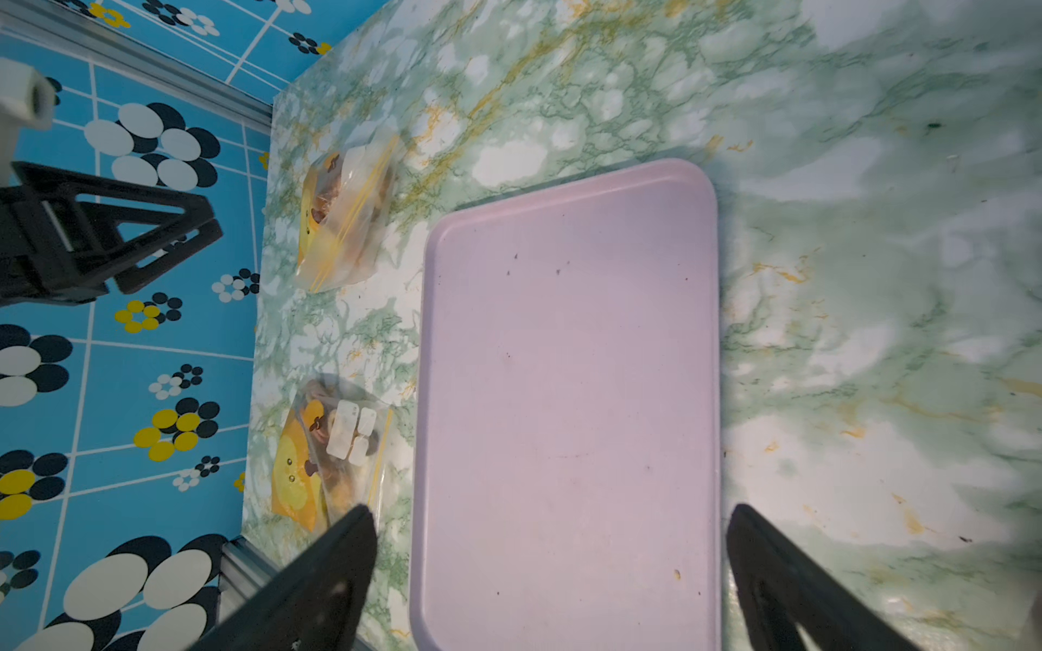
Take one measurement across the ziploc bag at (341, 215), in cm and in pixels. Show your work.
Actual span ≈ 16.8 cm
Edges: (326, 290), (356, 146)
Span in the image = √((356 - 326)² + (290 - 146)²) = 147 px
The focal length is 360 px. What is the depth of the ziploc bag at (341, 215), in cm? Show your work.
Depth = focal length · actual span / span in the image = 360 · 16.8 / 147 = 41.1 cm
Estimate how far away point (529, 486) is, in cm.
28.1
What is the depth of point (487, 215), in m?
0.326
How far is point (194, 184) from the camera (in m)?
0.609
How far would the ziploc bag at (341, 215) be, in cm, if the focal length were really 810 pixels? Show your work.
Depth = focal length · actual span / span in the image = 810 · 16.8 / 147 = 92.6 cm
